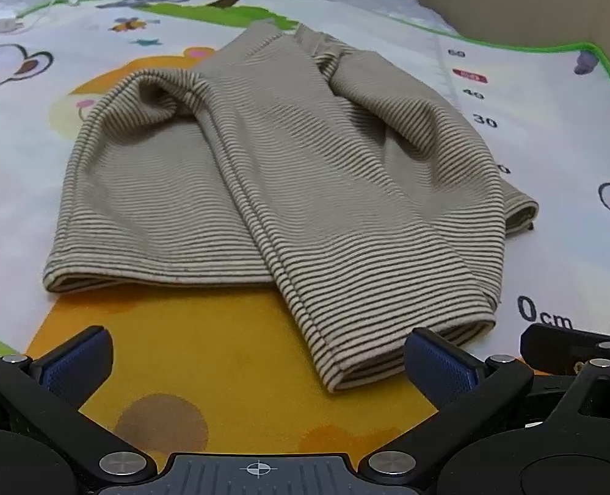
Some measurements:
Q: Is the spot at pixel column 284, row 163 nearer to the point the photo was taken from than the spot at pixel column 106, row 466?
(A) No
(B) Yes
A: (A) No
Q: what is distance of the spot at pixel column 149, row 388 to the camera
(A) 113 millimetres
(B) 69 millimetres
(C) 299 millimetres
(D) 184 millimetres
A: (D) 184 millimetres
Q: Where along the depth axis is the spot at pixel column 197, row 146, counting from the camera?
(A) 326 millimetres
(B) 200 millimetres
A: (A) 326 millimetres
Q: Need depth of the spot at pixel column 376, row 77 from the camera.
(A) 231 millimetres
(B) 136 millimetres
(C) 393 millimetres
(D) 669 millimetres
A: (C) 393 millimetres
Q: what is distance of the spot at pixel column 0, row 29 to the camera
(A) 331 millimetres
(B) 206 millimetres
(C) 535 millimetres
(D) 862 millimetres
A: (C) 535 millimetres
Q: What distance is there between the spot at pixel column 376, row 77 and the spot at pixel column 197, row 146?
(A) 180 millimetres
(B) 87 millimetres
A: (A) 180 millimetres
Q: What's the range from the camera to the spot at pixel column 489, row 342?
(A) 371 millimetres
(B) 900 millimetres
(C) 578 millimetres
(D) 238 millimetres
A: (D) 238 millimetres
